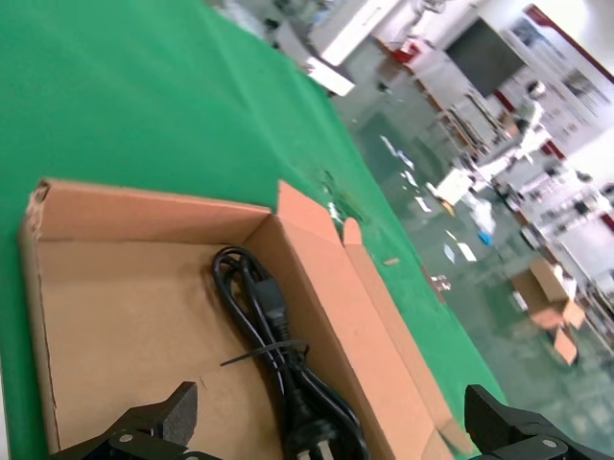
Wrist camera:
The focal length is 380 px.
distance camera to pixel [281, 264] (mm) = 322
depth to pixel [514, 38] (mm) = 5448
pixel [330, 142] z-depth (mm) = 677
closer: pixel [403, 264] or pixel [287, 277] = pixel [287, 277]
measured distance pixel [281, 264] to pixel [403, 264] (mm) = 319
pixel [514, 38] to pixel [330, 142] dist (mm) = 6231
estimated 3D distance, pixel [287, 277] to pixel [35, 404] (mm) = 184
